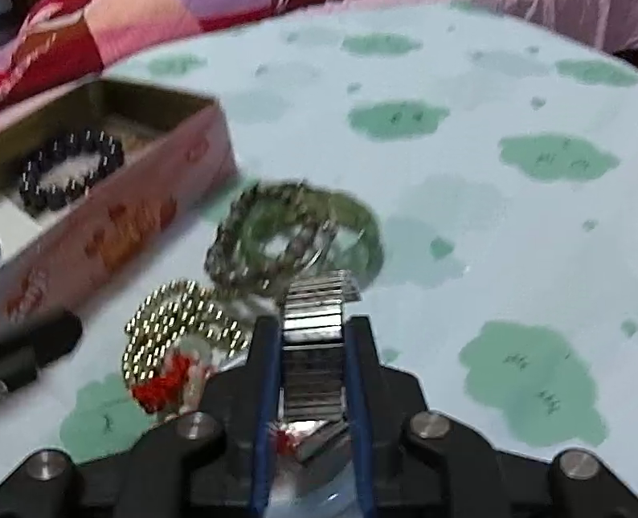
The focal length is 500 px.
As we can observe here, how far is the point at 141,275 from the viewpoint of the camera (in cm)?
24.1

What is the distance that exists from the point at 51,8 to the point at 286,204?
1.339 metres

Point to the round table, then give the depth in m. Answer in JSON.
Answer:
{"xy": [603, 172], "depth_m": 0.239}

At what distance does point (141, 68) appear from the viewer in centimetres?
43.0

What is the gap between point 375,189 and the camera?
0.265 metres

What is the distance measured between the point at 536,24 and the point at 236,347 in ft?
3.900

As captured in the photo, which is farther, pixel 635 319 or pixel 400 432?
pixel 635 319

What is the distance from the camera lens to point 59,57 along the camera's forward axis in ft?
2.677

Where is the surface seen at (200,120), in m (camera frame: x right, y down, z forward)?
(-0.066, -0.077, 0.261)

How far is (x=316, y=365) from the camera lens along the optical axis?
11.6 cm

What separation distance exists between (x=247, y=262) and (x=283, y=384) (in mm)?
108

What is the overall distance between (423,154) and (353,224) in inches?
3.41

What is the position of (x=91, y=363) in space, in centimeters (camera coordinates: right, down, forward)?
(-10.2, 4.9, 20.4)

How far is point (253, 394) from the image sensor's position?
3.60 inches

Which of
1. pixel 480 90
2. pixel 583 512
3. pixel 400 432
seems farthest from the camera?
pixel 480 90

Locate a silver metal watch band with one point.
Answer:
(314,348)

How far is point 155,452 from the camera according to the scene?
0.073m

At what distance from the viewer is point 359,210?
0.747ft

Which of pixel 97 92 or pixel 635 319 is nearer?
pixel 635 319
